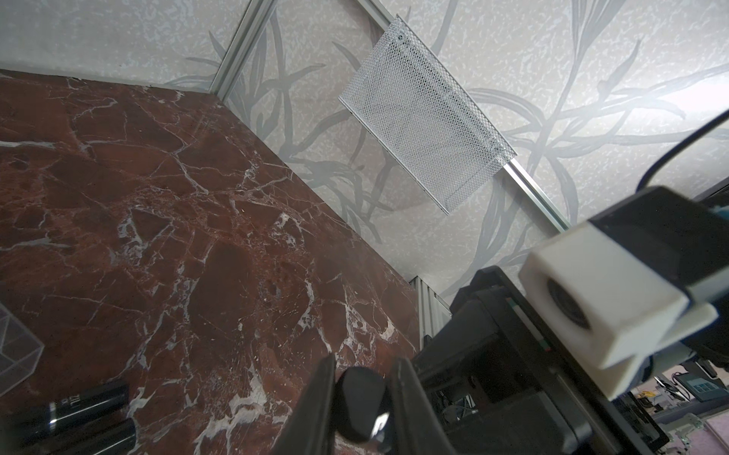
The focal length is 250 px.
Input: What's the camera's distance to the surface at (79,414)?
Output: The depth is 6.7 in.
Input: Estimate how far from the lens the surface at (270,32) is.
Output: The surface at (270,32) sits about 24.4 in away.
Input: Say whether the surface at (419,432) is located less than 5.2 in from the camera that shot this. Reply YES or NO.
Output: YES
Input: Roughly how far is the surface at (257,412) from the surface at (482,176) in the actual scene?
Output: Estimated: 21.3 in.
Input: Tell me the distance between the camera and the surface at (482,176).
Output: The camera is 21.6 in from the surface at (482,176).
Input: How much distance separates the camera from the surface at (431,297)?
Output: That's 29.4 in.
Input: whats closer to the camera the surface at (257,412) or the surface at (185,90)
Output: Closer: the surface at (257,412)
